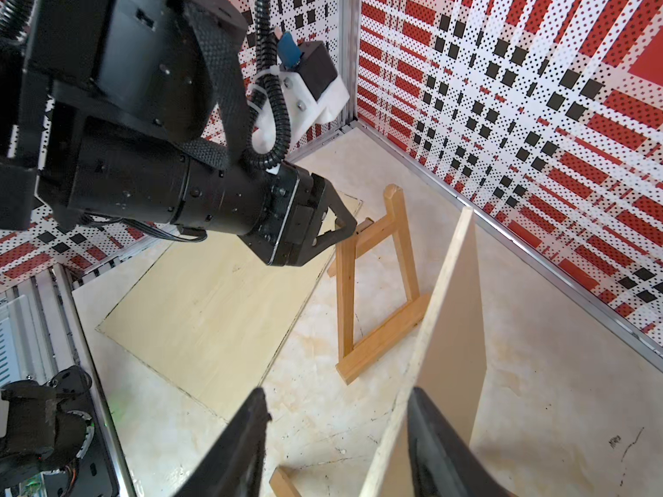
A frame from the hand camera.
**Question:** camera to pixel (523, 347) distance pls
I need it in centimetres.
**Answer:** 49cm

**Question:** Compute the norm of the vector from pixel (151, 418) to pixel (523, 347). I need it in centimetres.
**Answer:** 60cm

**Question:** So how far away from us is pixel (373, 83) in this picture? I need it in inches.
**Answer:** 28in

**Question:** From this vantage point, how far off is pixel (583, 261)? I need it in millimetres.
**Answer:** 550mm

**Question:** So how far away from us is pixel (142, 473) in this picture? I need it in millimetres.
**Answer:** 411mm

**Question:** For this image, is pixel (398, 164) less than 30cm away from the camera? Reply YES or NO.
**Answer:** NO

